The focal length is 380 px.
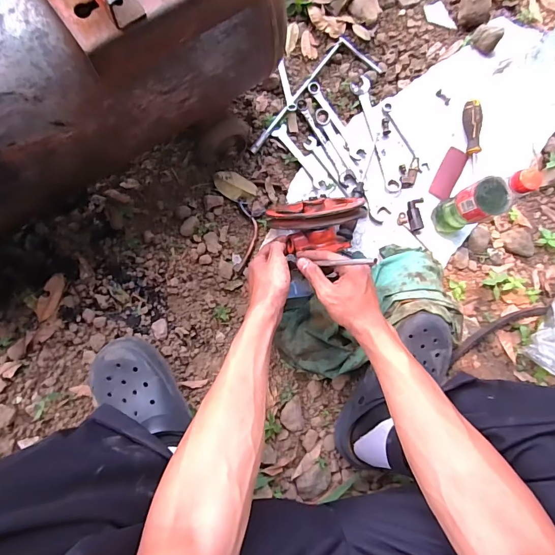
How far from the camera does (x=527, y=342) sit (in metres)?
0.670

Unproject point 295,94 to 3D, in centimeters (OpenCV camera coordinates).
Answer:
(3.1, -32.7, 68.1)

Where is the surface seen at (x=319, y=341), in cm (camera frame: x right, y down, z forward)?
(6.3, 9.6, 56.8)

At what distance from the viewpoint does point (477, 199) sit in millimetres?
551

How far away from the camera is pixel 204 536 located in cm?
28.4

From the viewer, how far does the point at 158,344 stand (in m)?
0.610

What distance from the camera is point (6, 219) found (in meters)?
0.457

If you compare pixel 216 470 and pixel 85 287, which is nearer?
pixel 216 470

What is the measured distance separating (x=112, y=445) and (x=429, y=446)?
325 mm

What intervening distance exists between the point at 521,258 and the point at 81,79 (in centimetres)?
75.3

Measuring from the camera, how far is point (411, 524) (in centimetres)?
39.8

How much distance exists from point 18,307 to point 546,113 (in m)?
1.002

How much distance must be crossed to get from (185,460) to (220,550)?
73mm

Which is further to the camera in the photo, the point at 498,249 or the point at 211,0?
the point at 498,249

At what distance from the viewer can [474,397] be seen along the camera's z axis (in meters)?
0.516

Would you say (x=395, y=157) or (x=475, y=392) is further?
(x=395, y=157)

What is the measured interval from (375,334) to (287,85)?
0.480m

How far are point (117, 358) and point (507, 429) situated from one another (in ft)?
1.623

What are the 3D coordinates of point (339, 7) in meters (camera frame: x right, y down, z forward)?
(0.114, -0.496, 0.702)

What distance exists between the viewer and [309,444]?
0.621 m

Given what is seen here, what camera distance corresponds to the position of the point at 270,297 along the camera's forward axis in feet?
1.553

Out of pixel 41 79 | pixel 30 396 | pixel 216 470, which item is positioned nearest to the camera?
pixel 216 470

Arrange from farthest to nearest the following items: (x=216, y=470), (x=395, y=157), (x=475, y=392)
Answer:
(x=395, y=157), (x=475, y=392), (x=216, y=470)
